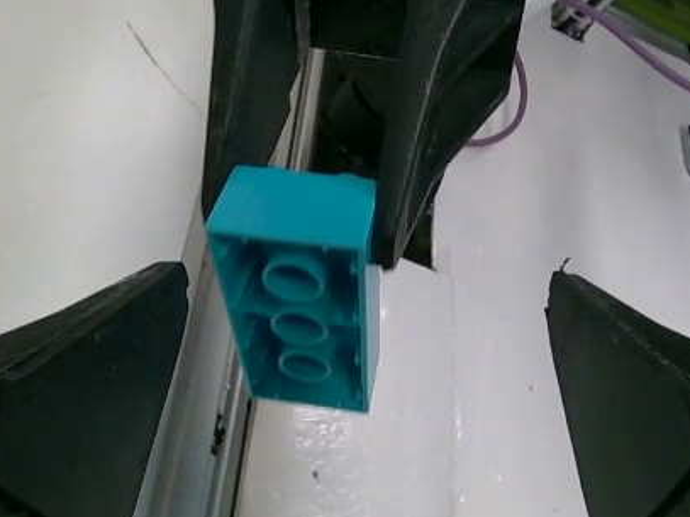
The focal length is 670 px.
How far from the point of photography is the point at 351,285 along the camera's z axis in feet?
0.453

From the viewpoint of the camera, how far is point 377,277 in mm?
147

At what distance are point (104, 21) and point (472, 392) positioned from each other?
401mm

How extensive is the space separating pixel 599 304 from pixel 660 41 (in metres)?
0.853

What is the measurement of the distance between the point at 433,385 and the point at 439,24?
1.308 feet

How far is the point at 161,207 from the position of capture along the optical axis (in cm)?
47.1

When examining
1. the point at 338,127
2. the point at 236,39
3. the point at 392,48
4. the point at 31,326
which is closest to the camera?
the point at 31,326

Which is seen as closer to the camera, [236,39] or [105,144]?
[236,39]

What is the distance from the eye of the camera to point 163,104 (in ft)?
1.648

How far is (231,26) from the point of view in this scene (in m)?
0.138

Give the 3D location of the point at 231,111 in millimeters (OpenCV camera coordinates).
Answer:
(-24, -31, 140)

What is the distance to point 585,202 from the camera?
0.650 metres

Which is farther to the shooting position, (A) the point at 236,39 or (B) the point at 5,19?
(B) the point at 5,19

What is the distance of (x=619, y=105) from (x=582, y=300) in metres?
0.700

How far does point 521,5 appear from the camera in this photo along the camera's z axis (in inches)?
6.46

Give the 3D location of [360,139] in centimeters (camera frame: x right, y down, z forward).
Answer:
(1.2, -9.4, 51.9)

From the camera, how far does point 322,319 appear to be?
0.144 metres

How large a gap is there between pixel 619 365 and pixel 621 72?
76.5 centimetres

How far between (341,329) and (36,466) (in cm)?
7.0

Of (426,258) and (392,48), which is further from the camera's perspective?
(426,258)

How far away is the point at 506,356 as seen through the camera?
0.540m

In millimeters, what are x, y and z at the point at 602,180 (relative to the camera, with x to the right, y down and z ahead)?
(268, -81, 672)

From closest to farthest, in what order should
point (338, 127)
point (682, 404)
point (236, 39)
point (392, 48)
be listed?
point (682, 404) < point (236, 39) < point (392, 48) < point (338, 127)
